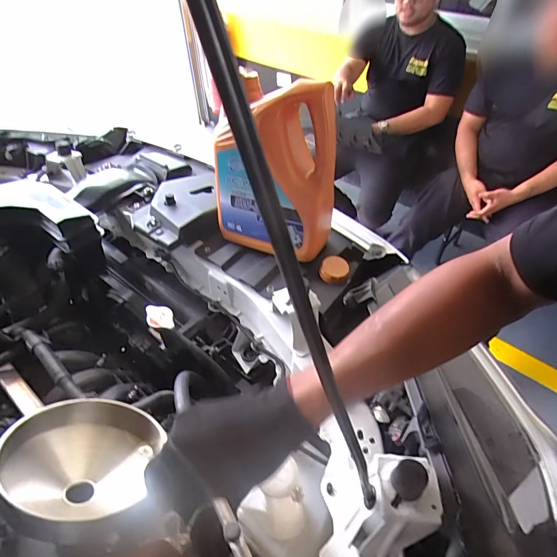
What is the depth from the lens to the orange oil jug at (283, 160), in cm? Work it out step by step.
Edges: (308, 79), (300, 262)
Actual size across the view: about 31.4 cm
Apparent size = sqrt((308 - 300)^2 + (262 - 79)^2) = 183 px
Focal length: about 380 px
Distance = focal length * actual size / apparent size = 380 * 31.4 / 183 = 65.2 cm
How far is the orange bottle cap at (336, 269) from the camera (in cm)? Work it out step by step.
Edges: (319, 270), (349, 270)
Actual size across the view: about 5.6 cm
Apparent size = 349 - 319 = 30 px
Distance = focal length * actual size / apparent size = 380 * 5.6 / 30 = 70.9 cm
